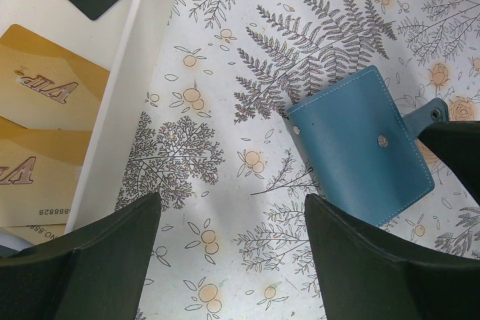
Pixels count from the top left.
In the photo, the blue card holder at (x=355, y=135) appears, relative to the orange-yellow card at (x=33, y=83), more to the right.
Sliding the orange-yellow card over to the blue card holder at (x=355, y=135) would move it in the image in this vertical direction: down.
